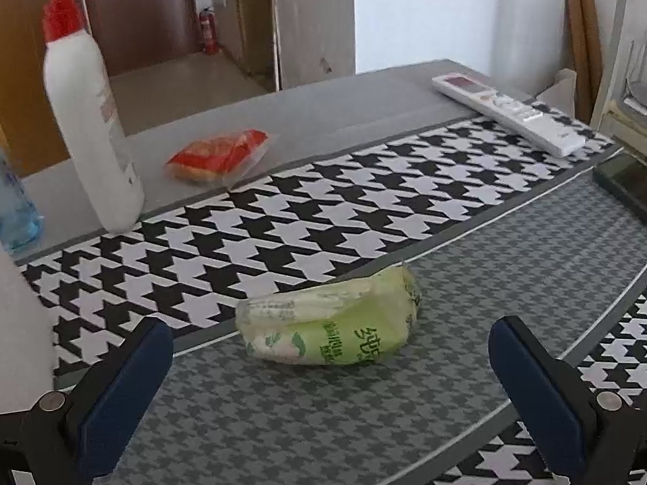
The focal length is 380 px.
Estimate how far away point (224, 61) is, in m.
3.073
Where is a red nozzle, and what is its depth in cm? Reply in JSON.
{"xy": [63, 17], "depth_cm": 17.8}
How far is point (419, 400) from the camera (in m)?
0.161
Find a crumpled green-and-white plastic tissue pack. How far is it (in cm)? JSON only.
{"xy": [333, 324], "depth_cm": 16.3}
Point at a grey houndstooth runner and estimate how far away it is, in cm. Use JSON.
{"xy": [326, 446], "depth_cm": 14.6}
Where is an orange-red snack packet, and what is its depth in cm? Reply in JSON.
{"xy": [218, 154], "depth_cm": 29.4}
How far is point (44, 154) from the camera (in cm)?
130.7
